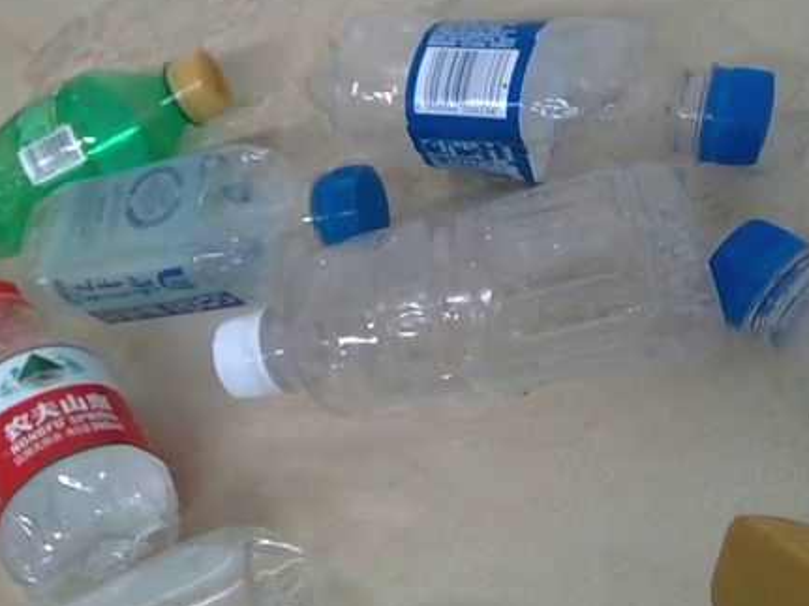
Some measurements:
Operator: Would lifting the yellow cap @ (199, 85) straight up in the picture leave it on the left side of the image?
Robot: yes
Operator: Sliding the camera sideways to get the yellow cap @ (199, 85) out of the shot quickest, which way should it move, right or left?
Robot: right
